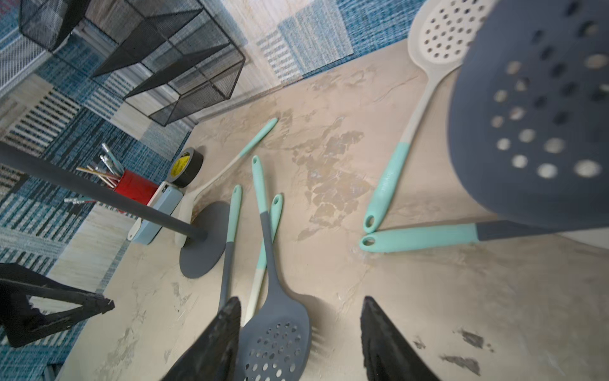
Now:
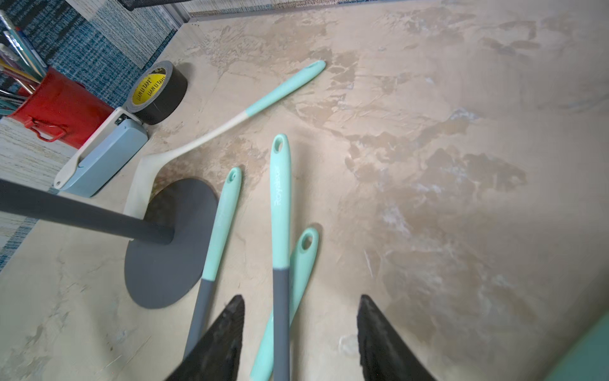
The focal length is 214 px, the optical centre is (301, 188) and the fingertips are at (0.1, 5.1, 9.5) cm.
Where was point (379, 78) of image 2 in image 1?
[303, 116]
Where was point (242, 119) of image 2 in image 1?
[236, 160]
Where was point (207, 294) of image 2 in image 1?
[231, 249]
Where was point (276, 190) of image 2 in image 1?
[256, 178]
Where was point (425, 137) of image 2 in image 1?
[325, 134]
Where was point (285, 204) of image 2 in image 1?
[262, 184]
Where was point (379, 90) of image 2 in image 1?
[304, 121]
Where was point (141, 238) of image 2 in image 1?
[190, 235]
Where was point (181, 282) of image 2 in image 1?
[214, 256]
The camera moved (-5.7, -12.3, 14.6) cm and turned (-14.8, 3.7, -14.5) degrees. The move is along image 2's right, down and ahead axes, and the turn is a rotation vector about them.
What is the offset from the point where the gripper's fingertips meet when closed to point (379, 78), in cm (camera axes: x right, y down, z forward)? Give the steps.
In image 1: (303, 116)
Lens distortion: small
Without the rotation = (303, 116) rotated by (14.8, -3.7, 14.5) degrees = (317, 49)
Shift in x = 317 − 379 = -62 px
Pixels from centre = 317 − 301 = 16 px
Depth = (focal length × move right − pixels from centre × move ahead) ÷ shift = (214 × (-5.7) − 16 × 14.6) ÷ (-62) = (-1219.8 − 233.6) ÷ (-62) = -1453.4 ÷ (-62) = 23.4 cm
Right of the camera ≈ 8.6 cm
Down from the camera ≈ -11.3 cm
Offset = (right, down, depth) − fingertips = (8.6, -11.3, 23.4) − (0.1, 5.1, 9.5) = (8.5, -16.4, 13.9) cm
Between the fingers? no
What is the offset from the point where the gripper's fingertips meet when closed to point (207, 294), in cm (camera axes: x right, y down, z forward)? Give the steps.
In image 1: (231, 249)
Lens distortion: small
Without the rotation = (231, 249) rotated by (14.8, -3.7, 14.5) degrees = (211, 173)
Shift in y = 173 − 294 = -121 px
Pixels from centre = 173 − 188 = -15 px
Depth = (focal length × move down − pixels from centre × move ahead) ÷ shift = (214 × (-12.3) − (-15) × 14.6) ÷ (-121) = (-2632.2 − (-219)) ÷ (-121) = -2413.2 ÷ (-121) = 19.9 cm
Right of the camera ≈ -8.7 cm
Down from the camera ≈ 9.2 cm
Offset = (right, down, depth) − fingertips = (-8.7, 9.2, 19.9) − (0.1, 5.1, 9.5) = (-8.8, 4.1, 10.4) cm
Between the fingers? no
